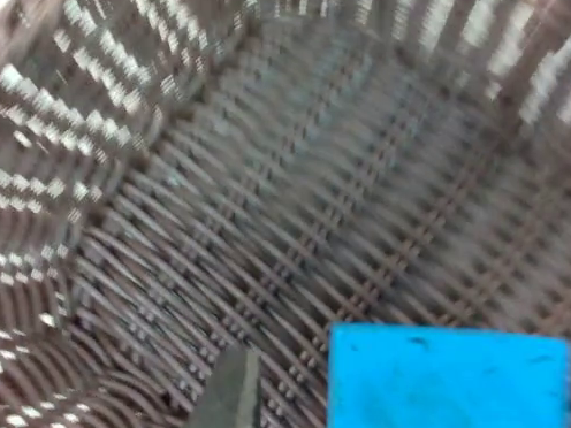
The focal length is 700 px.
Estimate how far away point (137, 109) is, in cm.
22.0
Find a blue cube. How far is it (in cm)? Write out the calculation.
Position in the image: (418, 392)
Endpoints: (328, 392), (570, 392)
Size in the image = 570 - 328 = 242 px
True size ~ 5.2 cm
Depth = focal length * true size / size in the image = 700 * 5.2 / 242 = 15.0 cm
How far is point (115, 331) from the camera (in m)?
0.216
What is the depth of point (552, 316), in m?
0.207
